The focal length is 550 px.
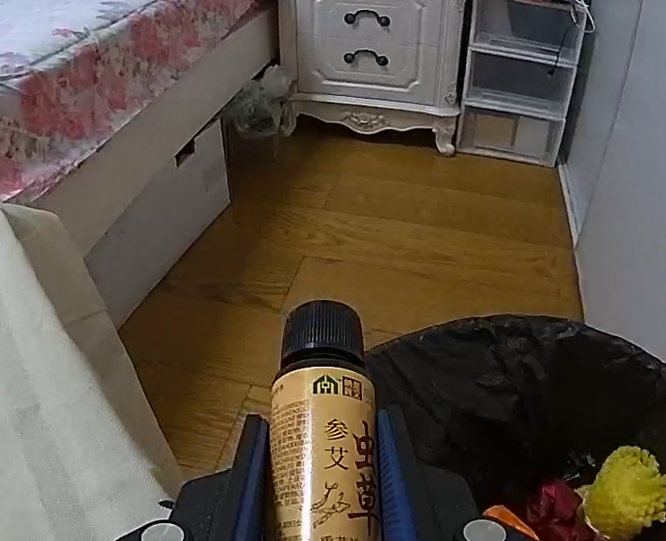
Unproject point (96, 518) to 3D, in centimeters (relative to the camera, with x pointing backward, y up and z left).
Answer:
(-13.8, -7.2, 6.9)

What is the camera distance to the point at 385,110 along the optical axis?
1556 mm

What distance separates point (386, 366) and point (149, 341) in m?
0.849

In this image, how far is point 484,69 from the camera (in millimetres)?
1459

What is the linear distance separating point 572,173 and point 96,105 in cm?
121.6

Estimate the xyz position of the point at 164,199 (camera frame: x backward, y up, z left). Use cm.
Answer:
(-109.6, 14.9, 34.5)

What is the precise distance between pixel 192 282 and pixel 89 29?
1.928 feet

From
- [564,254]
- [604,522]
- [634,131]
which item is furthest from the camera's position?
[564,254]

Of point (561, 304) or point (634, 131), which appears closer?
point (634, 131)

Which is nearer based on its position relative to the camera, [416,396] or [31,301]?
[31,301]

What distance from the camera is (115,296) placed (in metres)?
1.005

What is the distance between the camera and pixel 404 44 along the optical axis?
4.650ft

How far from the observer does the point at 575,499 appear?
27.0 cm

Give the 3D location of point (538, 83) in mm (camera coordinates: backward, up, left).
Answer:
(-1440, 540, -588)

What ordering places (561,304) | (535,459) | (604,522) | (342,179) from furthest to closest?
1. (342,179)
2. (561,304)
3. (535,459)
4. (604,522)

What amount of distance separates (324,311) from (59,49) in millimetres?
767

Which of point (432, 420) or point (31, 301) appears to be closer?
point (31, 301)

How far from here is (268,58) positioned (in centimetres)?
147.6

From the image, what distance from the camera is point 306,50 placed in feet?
4.852

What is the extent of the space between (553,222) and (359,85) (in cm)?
65.9

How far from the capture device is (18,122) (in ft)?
2.045

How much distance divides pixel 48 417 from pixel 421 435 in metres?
0.184

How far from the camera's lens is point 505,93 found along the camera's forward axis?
149.0cm
